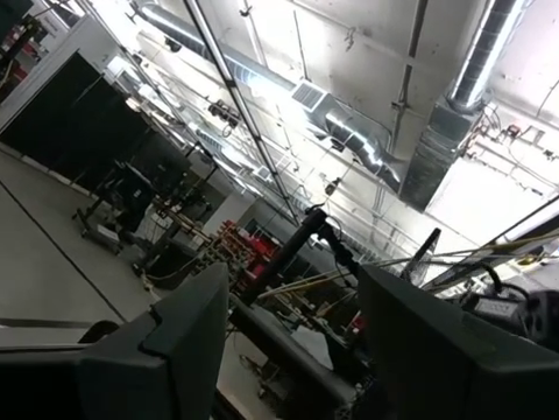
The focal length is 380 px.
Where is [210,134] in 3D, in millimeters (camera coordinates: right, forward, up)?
(-951, 5125, 1025)

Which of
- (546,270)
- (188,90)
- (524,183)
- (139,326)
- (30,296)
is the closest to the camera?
(139,326)

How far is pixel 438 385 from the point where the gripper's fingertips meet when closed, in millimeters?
49

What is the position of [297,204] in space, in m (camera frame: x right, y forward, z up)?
(0.240, 5.234, 0.072)

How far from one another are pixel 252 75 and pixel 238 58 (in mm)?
231

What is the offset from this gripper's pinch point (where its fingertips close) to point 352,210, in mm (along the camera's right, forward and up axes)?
(971, 5059, 12)

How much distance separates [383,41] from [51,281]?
2.806 meters

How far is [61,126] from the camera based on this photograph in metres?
4.110

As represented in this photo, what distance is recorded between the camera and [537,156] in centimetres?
271.1

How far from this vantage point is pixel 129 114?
4.471 meters

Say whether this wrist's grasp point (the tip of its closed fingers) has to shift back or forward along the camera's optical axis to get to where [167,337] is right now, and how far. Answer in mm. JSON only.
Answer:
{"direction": "back", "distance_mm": 47}

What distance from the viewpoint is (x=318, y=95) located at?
358.2cm

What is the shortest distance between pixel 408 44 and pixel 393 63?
232 mm

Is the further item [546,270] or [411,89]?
[546,270]

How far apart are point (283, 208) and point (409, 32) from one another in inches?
118.35

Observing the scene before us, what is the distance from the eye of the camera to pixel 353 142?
144.05 inches

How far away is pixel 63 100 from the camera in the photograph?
4112 mm

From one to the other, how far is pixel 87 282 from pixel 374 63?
2729mm

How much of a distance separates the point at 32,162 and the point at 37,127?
15.36 inches

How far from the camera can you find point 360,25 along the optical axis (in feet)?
9.061

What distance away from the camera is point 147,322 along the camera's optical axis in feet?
0.225

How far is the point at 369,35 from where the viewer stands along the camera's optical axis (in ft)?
9.151

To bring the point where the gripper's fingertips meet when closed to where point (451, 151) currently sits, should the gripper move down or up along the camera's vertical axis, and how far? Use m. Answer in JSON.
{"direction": "up", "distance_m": 0.417}

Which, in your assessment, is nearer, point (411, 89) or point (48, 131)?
point (411, 89)

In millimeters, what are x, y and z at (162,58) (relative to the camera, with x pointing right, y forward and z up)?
(-1510, 4788, 1941)

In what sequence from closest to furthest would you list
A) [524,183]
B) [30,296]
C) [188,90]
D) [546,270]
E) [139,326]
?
[139,326], [30,296], [524,183], [546,270], [188,90]

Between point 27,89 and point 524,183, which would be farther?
point 27,89
